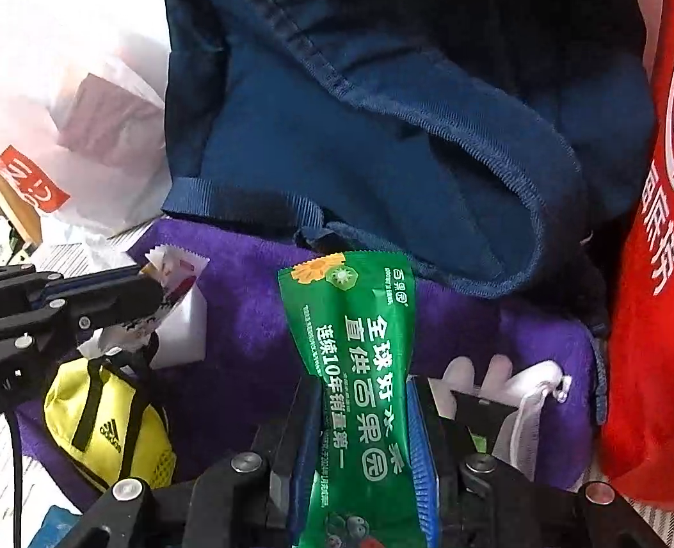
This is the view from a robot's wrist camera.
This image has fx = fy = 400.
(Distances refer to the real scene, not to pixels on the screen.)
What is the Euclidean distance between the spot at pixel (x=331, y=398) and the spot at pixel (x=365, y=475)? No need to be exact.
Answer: 3 centimetres
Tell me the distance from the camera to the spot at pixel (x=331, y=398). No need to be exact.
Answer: 12 centimetres
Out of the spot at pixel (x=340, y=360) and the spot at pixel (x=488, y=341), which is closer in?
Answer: the spot at pixel (x=340, y=360)
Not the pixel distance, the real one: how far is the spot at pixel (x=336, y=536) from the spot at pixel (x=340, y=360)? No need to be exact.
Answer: 6 centimetres
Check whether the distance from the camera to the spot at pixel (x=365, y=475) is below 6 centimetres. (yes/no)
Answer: no
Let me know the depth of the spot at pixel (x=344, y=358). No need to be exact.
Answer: 13 centimetres
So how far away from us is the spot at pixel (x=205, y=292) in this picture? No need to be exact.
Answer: 28 centimetres
